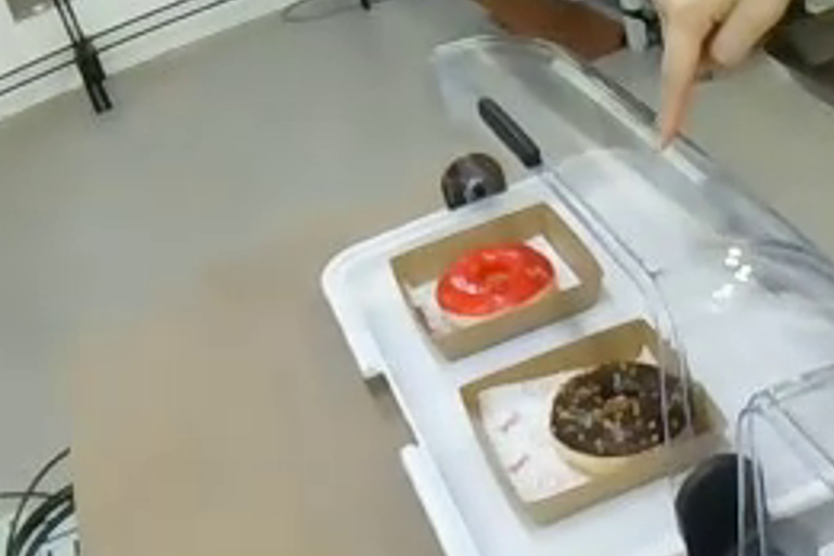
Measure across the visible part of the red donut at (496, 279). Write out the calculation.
True size ≈ 8.7 cm
Opposite edges: (440, 297), (549, 261)
Size in the image = √((549 − 440)² + (297 − 261)²) = 115 px
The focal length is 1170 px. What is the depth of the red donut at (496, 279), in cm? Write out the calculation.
Depth = focal length × true size ÷ size in the image = 1170 × 8.7 ÷ 115 = 88.5 cm
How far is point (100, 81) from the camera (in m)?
3.655
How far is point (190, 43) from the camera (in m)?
3.863
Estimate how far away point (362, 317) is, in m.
0.904
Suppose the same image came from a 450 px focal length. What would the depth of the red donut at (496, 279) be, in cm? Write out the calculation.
Depth = focal length × true size ÷ size in the image = 450 × 8.7 ÷ 115 = 34.0 cm
